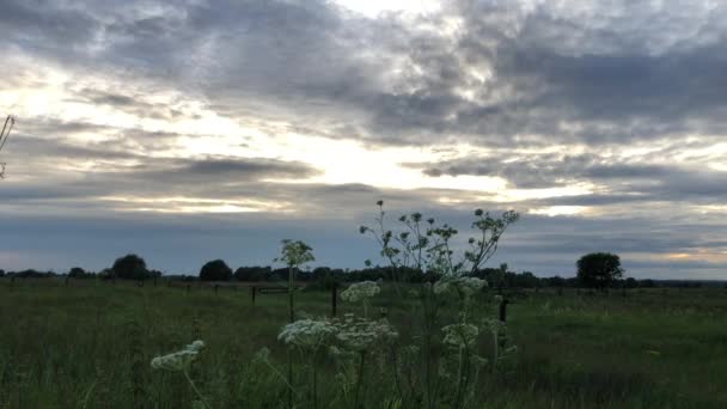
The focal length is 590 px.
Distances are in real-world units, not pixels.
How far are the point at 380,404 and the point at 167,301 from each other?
22214 millimetres

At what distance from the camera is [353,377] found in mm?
5730

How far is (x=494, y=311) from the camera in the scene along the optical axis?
4309 millimetres

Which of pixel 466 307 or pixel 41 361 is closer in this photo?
pixel 466 307

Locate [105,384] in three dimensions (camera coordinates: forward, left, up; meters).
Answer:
(5.11, 2.21, -1.55)

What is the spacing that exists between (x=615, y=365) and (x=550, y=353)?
1.76m

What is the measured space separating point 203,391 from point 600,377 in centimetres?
871

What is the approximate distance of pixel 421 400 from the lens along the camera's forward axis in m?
3.85

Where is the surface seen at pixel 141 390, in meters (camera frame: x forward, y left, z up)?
(4.39, 1.64, -1.37)

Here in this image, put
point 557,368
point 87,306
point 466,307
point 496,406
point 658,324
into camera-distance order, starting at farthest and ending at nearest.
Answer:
point 658,324 > point 87,306 > point 557,368 > point 496,406 > point 466,307

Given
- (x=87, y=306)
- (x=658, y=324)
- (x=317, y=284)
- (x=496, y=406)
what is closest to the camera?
(x=317, y=284)

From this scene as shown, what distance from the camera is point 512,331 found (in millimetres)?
19906

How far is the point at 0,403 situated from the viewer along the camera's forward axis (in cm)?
442

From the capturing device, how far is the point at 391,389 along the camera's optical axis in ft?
18.7

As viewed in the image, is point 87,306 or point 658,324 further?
point 658,324

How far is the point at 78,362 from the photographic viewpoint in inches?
272

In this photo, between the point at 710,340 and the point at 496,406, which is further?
the point at 710,340

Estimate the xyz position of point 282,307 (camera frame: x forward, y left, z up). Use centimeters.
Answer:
(3020, 410, -525)

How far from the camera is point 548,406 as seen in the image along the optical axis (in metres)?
7.20

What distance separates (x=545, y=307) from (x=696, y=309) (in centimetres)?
1367

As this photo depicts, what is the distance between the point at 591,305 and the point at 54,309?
3408 cm

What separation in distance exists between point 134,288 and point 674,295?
71.1 m

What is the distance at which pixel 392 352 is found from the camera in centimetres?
348
